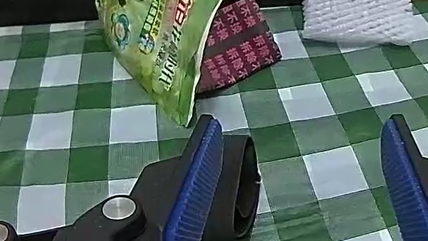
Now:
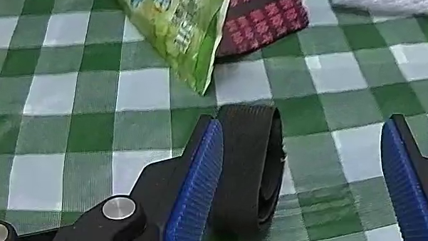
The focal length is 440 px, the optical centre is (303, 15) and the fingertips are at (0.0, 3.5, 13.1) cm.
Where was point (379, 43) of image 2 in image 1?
[346, 72]
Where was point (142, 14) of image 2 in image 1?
[128, 56]
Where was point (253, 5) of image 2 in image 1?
[229, 44]
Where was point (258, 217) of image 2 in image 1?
[235, 233]
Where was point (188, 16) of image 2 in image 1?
[170, 57]
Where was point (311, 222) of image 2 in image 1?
[285, 236]
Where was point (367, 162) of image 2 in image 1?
[335, 181]
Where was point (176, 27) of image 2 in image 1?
[160, 67]
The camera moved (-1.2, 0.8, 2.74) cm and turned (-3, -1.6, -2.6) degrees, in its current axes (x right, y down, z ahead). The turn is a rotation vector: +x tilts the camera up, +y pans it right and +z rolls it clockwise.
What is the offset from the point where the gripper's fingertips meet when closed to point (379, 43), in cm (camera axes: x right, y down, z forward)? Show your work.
In image 1: (346, 72)
Lens distortion: small
Corrected for the turn = (346, 72) rotated by (3, 1.6, 2.6) degrees = (356, 51)
Parallax in x = 356 - 379 = -23 px
Pixels from centre = 356 - 303 = 53 px
Depth = (focal length * move right - pixels from centre * move ahead) / parallax = (440 * (-1.2) - 53 * 2.74) / (-23) = (-528 - 145.22) / (-23) = -673.22 / (-23) = 29.3 cm
Right of the camera = (x - centre x) * depth / focal length = (379 - 303) * 29.3 / 440 = 5.1 cm
Down from the camera = (y - centre y) * depth / focal length = (43 - 15) * 29.3 / 440 = 1.9 cm
From the fingertips = (right, down, depth) - fingertips = (5.1, 1.9, 29.3) - (0.0, 3.5, 13.1) = (5.1, -1.6, 16.2) cm
Between the fingers? no
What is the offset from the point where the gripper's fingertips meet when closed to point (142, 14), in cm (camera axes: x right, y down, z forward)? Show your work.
In image 1: (128, 56)
Lens distortion: too large to triangulate
Depth by eye ≈ 26.5 cm
Right of the camera ≈ -10.2 cm
Down from the camera ≈ 0.0 cm
From the fingertips = (right, down, depth) - fingertips = (-10.2, 0.0, 26.5) - (0.0, 3.5, 13.1) = (-10.2, -3.5, 13.4) cm
Between the fingers? no
